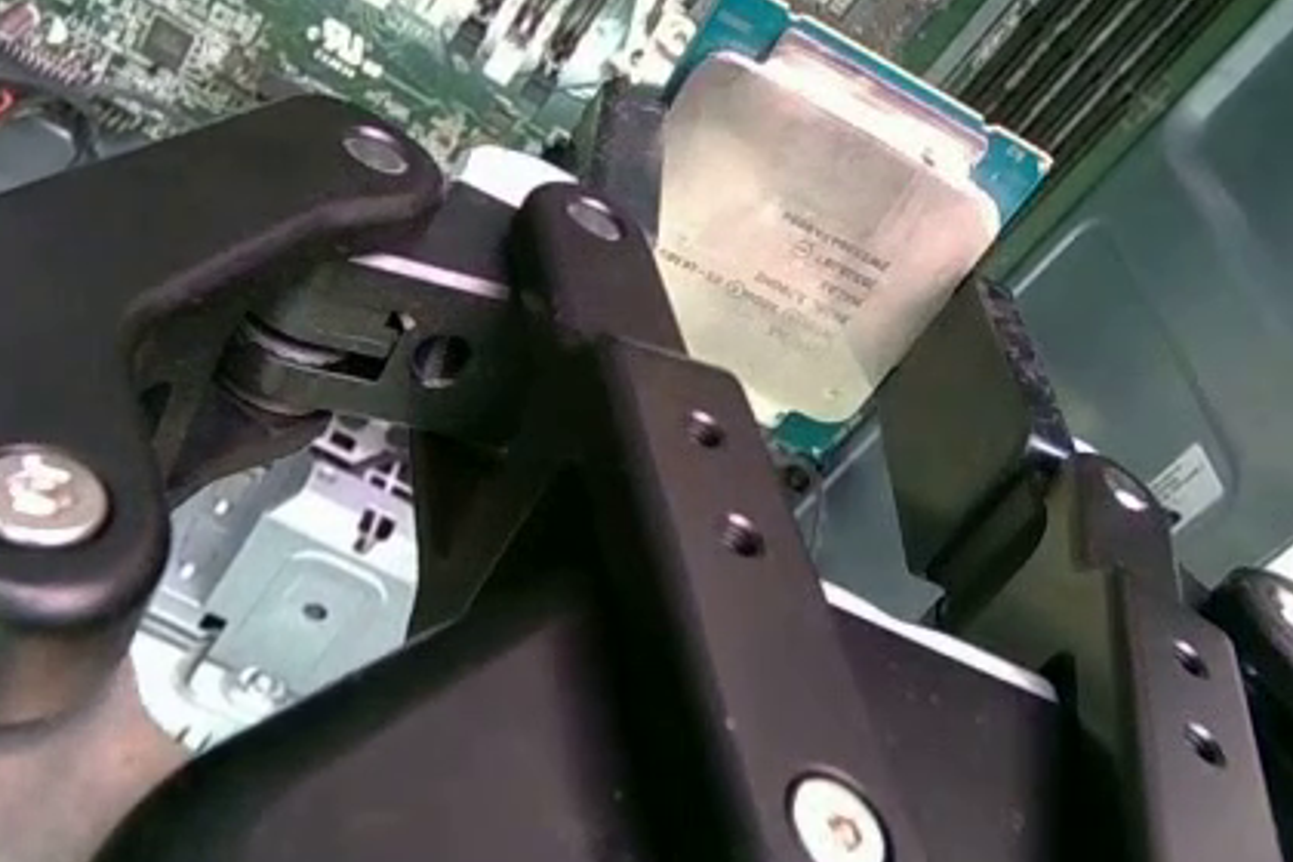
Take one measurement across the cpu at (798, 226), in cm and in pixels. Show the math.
Real size ≈ 4.2 cm
Edges: (660, 143), (939, 310)
Size in pixels = √((939 - 660)² + (310 - 143)²) = 325 px
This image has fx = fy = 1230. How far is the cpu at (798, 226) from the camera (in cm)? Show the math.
Distance = focal length · real size / size in pixels = 1230 · 4.2 / 325 = 15.9 cm
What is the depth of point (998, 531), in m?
0.13
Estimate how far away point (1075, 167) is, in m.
0.32
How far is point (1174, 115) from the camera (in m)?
0.31
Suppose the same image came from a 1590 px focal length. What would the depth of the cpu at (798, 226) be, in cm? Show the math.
Distance = focal length · real size / size in pixels = 1590 · 4.2 / 325 = 20.5 cm
